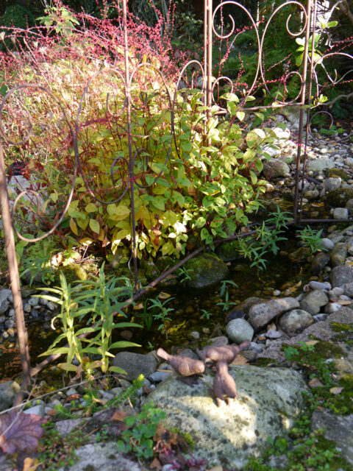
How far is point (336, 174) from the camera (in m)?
5.059
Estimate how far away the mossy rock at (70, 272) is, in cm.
334.2
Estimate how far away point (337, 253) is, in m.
3.439
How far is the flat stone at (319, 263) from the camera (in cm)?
346.1
